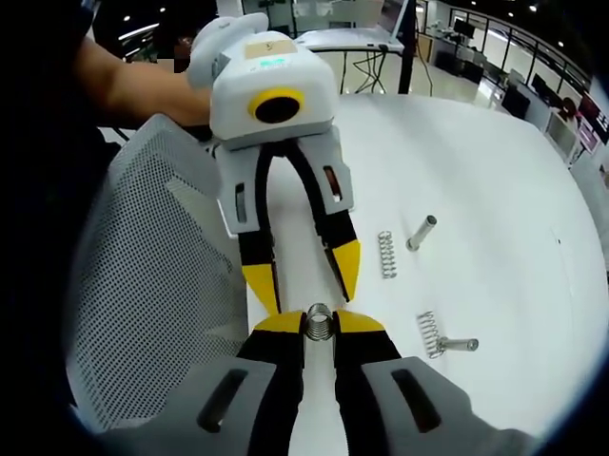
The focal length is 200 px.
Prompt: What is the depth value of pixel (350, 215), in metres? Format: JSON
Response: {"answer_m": 0.243}

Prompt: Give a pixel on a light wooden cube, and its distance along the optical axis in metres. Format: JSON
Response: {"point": null, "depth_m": null}

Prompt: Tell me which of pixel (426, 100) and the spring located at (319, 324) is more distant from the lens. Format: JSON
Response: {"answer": "pixel (426, 100)"}

